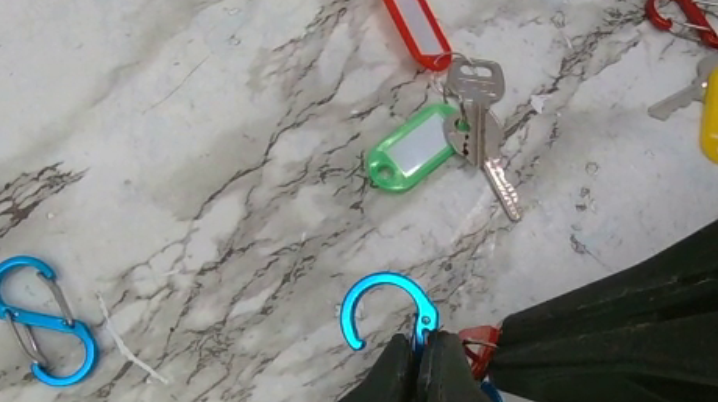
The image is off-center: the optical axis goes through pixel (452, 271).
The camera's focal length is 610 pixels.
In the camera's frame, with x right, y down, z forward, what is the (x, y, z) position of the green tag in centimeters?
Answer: [-1.4, -5.1, 25.3]
